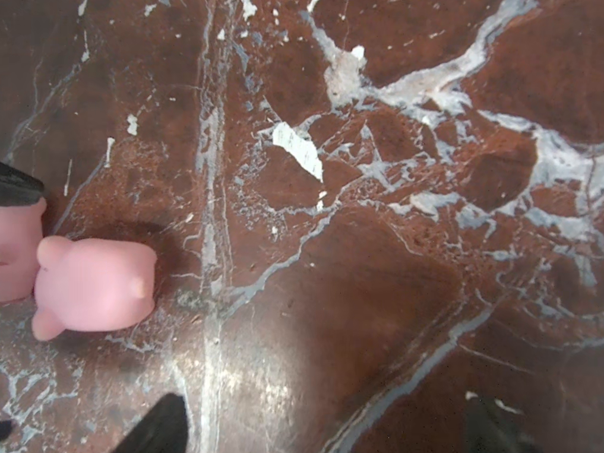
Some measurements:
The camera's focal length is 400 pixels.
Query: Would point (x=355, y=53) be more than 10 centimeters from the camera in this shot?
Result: Yes
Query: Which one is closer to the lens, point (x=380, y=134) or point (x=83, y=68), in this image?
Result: Point (x=380, y=134)
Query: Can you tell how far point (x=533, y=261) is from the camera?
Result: 13.3 centimeters
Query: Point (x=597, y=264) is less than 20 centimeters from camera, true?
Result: Yes
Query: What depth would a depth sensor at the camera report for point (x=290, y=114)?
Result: 15.6 centimeters
